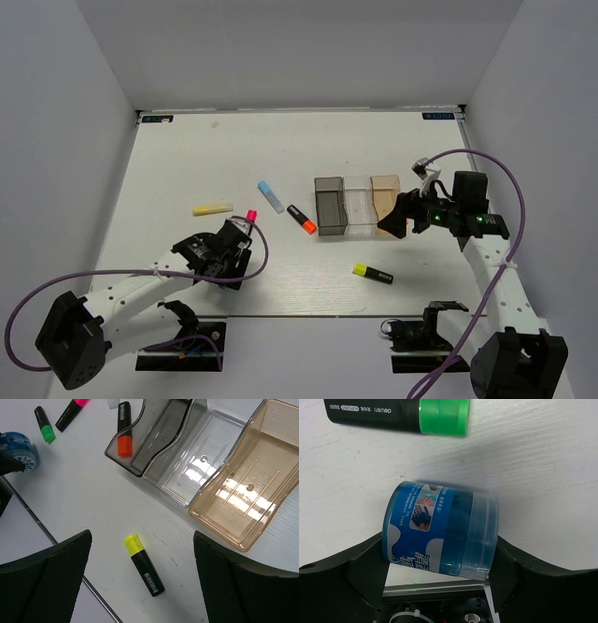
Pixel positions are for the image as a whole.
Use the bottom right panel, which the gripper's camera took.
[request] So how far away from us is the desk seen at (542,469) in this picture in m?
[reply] 0.14 metres.
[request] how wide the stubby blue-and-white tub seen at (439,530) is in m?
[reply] 0.07 metres.
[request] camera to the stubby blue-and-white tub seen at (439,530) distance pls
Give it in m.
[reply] 0.11 metres.
